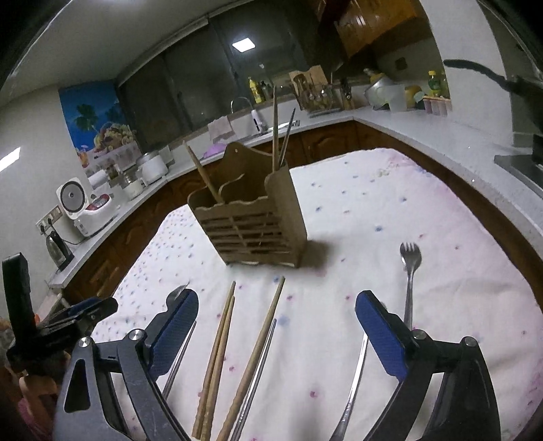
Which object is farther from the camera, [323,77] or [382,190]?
[323,77]

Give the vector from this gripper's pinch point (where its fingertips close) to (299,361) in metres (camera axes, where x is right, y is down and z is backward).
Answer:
(0.023, 0.093, -0.053)

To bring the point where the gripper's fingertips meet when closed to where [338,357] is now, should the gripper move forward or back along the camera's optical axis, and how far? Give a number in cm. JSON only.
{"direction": "forward", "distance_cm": 4.2}

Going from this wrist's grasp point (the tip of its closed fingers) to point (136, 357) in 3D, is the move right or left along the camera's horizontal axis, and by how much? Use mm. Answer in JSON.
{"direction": "left", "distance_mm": 51}

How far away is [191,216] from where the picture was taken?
624mm

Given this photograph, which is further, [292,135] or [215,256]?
[292,135]

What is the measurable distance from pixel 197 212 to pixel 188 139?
1.88 m

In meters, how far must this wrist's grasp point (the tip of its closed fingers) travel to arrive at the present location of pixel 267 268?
0.19

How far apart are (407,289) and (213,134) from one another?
76.30 inches

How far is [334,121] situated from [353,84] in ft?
2.15

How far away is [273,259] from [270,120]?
162.8 centimetres

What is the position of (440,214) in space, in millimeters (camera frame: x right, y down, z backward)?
(271, -31, -264)

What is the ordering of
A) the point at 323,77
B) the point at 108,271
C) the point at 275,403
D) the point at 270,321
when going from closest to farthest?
the point at 275,403, the point at 270,321, the point at 108,271, the point at 323,77

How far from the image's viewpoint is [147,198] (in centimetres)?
125.2

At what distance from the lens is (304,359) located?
0.597 ft

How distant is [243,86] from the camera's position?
158.8cm

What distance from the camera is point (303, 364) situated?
0.584 ft

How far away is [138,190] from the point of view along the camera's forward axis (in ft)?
4.55

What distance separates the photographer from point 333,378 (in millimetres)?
155

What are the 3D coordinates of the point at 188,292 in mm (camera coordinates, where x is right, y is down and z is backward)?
(-47, 32, -103)

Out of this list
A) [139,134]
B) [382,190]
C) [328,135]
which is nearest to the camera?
[382,190]

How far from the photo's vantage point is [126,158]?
1730mm

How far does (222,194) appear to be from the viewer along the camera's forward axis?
0.27 meters

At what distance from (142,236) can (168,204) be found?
38.5 cm

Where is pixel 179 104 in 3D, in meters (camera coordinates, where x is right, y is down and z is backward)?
(-1.008, -1.352, -1.720)

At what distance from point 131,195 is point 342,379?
5.785 ft

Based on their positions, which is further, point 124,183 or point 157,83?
point 157,83
